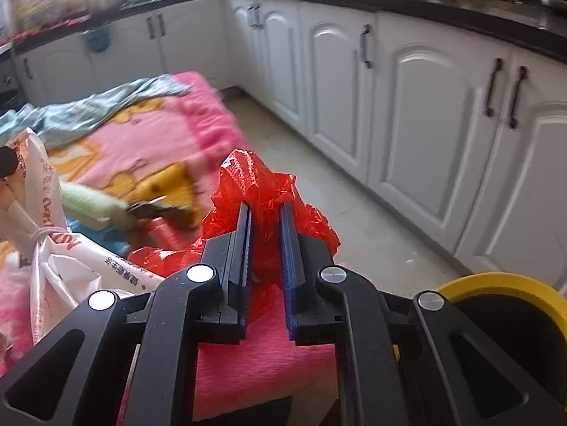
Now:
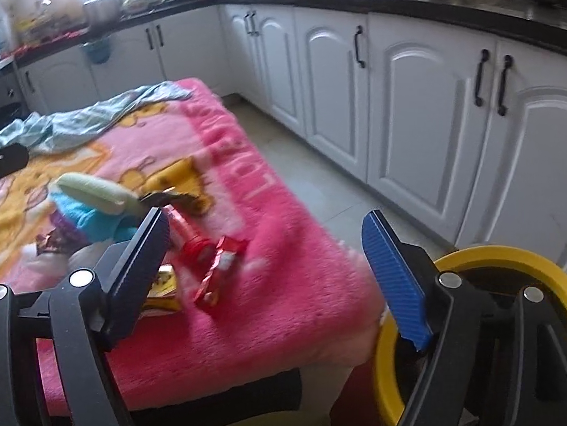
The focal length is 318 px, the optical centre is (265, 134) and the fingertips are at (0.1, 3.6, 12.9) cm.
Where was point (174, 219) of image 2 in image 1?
[163, 235]
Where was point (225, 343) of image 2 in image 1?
[214, 375]
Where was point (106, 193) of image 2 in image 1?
[89, 208]
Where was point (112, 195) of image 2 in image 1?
[95, 211]
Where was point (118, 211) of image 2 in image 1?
[102, 226]
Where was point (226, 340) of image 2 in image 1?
[215, 373]
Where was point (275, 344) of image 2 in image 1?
[265, 379]
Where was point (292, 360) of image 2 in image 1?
[281, 392]
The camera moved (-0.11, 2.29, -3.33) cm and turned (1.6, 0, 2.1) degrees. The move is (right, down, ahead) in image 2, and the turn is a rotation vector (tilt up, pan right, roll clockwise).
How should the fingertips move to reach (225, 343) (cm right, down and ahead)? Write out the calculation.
Match in image 1: (214, 375)
Lens distortion: too large to triangulate
Depth ≈ 22.8 cm
Right of the camera ≈ -3.5 cm
Down from the camera ≈ 17.9 cm
From the fingertips = (right, down, depth) - fingertips = (-3.5, 17.9, 22.8) - (0.1, 3.6, 12.9) = (-3.6, 14.3, 9.9) cm
Between the fingers? no
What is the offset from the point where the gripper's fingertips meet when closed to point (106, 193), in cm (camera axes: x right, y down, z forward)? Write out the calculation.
Match in image 1: (89, 208)
Lens distortion: too large to triangulate
Depth ≈ 29.3 cm
Right of the camera ≈ -16.4 cm
Down from the camera ≈ 6.0 cm
From the fingertips = (right, down, depth) - fingertips = (-16.4, 6.0, 29.3) - (0.1, 3.6, 12.9) = (-16.5, 2.4, 16.4) cm
Between the fingers? no
